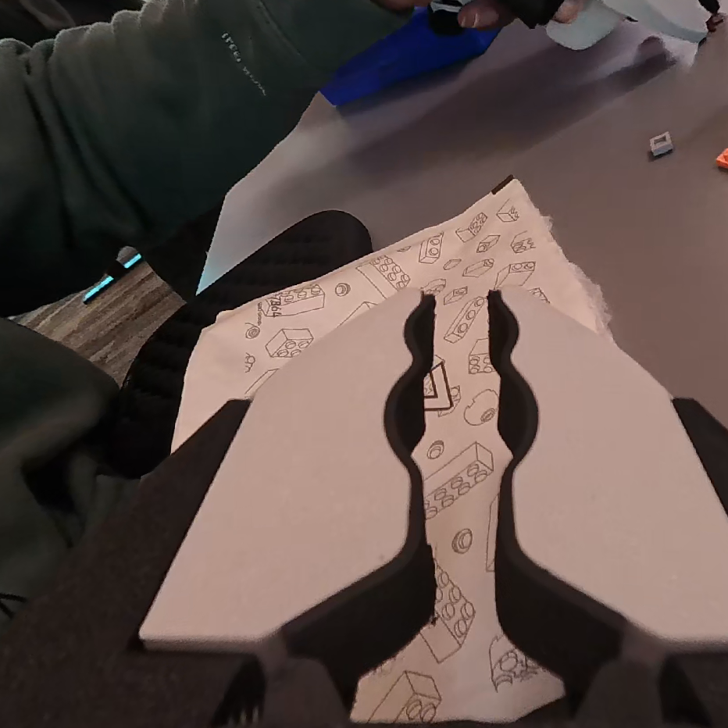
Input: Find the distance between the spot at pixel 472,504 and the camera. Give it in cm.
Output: 18.5
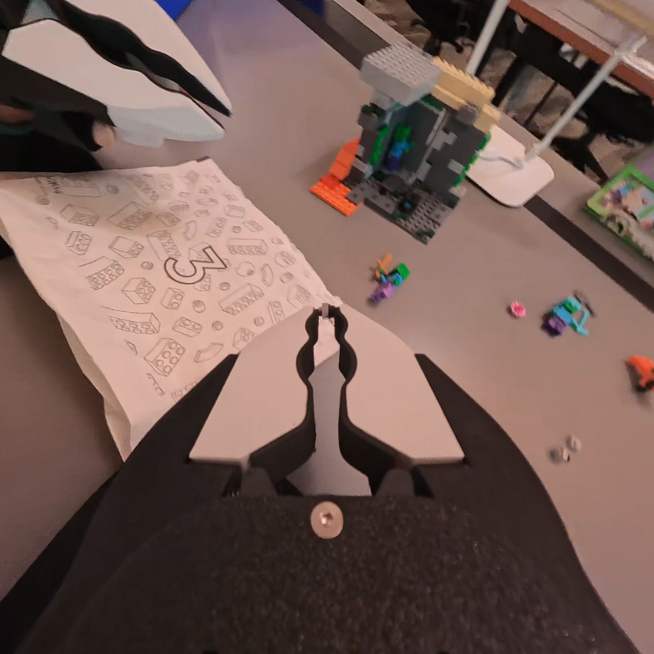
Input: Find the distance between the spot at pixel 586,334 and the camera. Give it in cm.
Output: 27.4
